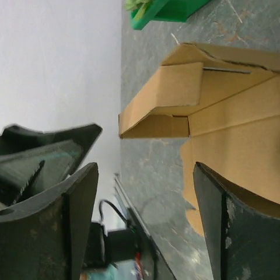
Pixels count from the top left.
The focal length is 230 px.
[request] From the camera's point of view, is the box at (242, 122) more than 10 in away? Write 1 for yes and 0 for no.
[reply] 0
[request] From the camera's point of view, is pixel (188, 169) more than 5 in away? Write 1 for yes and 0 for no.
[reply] 1
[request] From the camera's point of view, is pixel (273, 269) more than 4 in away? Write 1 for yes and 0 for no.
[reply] 0
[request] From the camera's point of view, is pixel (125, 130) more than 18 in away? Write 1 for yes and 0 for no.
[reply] 0
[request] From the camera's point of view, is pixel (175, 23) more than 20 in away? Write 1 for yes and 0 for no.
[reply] 0
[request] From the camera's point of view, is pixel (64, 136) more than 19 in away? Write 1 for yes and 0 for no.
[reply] 0
